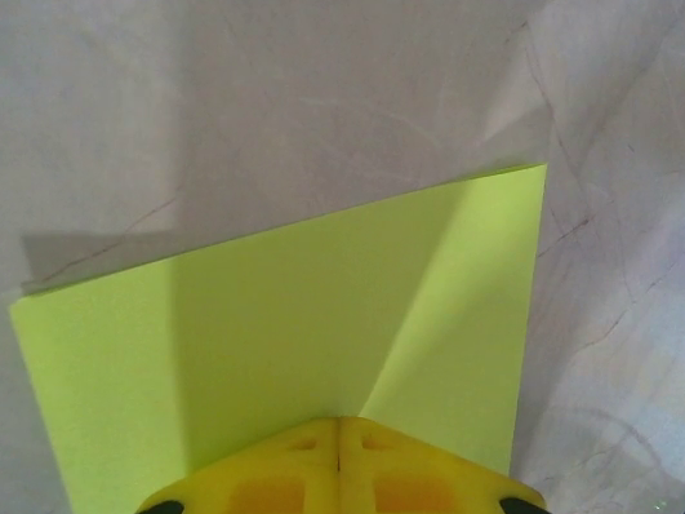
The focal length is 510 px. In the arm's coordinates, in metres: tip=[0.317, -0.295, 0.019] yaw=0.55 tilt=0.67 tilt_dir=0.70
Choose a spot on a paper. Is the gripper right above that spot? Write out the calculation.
Paper: at (379, 310)
Where the gripper would land: (333, 441)
Gap right in the picture ≈ 0.009 m
Gap up in the picture ≈ 0.025 m
Picture right, in the arm's axes = (cos(yaw), sin(yaw)) = (cos(0.55), sin(0.55)) = (0.853, 0.523)
Picture up, in the arm's axes = (-sin(yaw), cos(yaw)) = (-0.523, 0.853)
Move = gap right * picture right + gap up * picture up = 0.009 * (0.853, 0.523) + 0.025 * (-0.523, 0.853) = (-0.005, 0.026) m
New position = tip + move = (0.317, -0.295) + (-0.005, 0.026) = (0.312, -0.269) m
Distance to move = sqrt((-0.005)^2 + 0.026^2) = 0.026 m
Lined up (within 0.02 m)? 0.026 >= 0.02, so no
